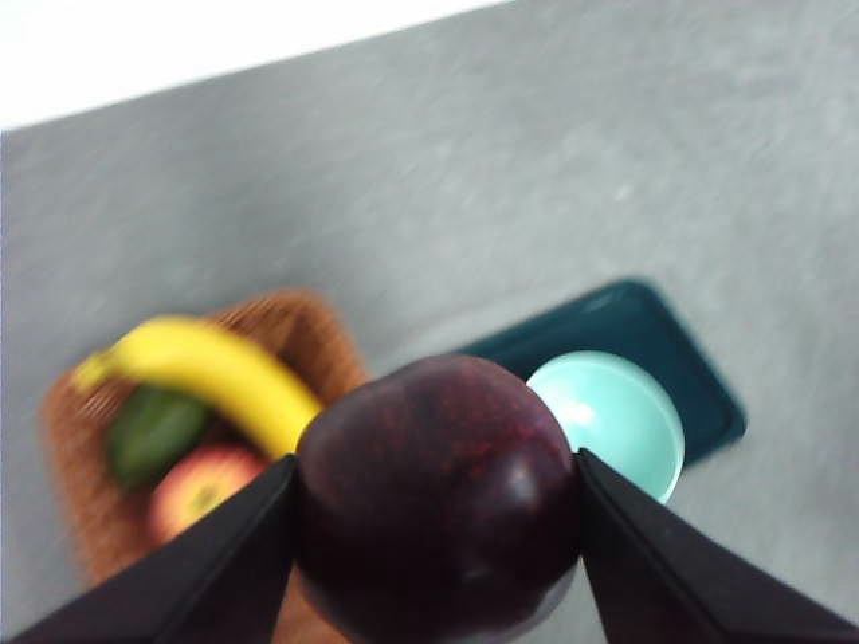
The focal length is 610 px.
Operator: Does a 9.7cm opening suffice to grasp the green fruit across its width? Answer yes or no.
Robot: Yes.
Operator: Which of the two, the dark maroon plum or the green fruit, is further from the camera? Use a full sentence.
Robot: Seen from the camera, of the dark maroon plum and the green fruit the further one is the green fruit.
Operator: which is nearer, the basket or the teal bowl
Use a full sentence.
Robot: Of the two, the basket and the teal bowl, the one nearest the camera is the basket.
